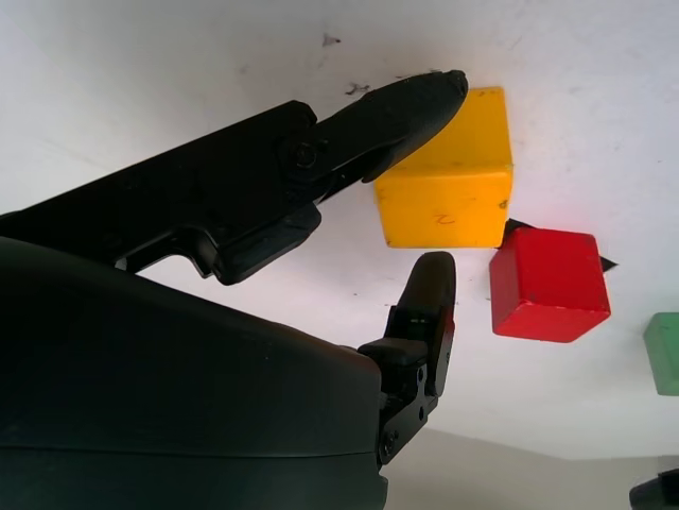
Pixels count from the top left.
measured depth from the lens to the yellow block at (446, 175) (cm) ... 14.6
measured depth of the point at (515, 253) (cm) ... 22.9
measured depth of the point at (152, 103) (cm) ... 19.4
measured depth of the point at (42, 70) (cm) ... 18.5
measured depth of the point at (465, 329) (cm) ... 37.8
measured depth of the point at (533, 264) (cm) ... 22.2
